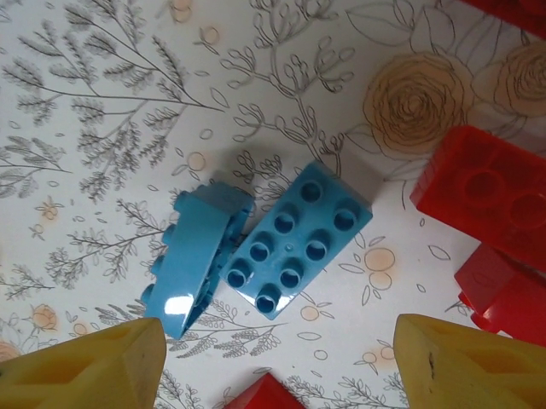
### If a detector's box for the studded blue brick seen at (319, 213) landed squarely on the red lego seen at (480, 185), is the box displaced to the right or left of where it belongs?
right

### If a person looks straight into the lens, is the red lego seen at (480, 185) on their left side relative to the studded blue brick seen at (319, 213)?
yes

